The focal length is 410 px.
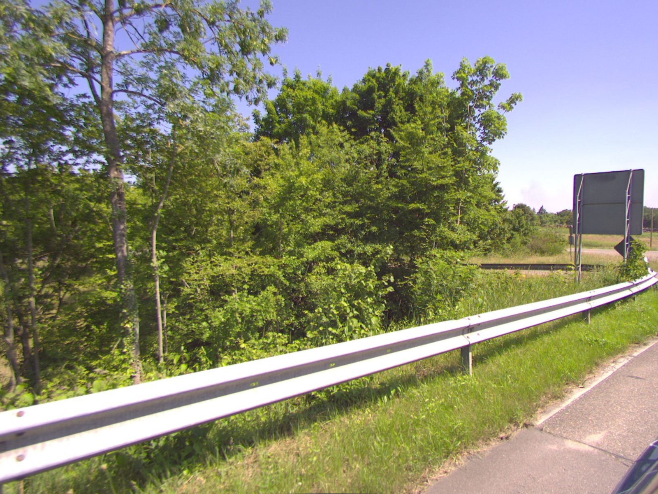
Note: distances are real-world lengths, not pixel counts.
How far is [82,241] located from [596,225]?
1499 centimetres

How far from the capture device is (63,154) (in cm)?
937

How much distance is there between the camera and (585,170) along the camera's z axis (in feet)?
45.5

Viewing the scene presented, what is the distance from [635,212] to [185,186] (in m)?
13.5

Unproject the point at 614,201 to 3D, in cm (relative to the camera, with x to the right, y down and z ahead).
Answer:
(940, -144, 1329)

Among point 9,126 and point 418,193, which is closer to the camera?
point 9,126

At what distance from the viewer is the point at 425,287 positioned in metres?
10.00

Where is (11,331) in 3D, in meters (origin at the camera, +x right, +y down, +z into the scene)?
(-5.82, 1.48, 7.59)

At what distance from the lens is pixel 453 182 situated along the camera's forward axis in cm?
1466

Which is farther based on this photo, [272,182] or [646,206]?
[646,206]

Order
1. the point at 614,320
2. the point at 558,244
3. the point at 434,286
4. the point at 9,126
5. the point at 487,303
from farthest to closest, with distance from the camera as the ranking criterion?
the point at 558,244 > the point at 434,286 > the point at 9,126 > the point at 614,320 > the point at 487,303

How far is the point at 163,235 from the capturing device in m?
8.29

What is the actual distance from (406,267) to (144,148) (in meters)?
10.3

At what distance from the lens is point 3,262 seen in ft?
24.8

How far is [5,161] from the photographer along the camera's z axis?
328 inches

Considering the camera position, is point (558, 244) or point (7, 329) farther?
point (558, 244)

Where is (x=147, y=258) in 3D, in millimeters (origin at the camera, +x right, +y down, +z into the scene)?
(-3857, 237, 8735)

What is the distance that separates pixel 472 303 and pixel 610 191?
32.2 ft

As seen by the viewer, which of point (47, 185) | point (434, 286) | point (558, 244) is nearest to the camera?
point (47, 185)

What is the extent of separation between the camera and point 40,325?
811cm

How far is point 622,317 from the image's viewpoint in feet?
24.4

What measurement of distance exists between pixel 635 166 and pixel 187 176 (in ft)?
44.1

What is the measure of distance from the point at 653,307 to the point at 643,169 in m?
6.43
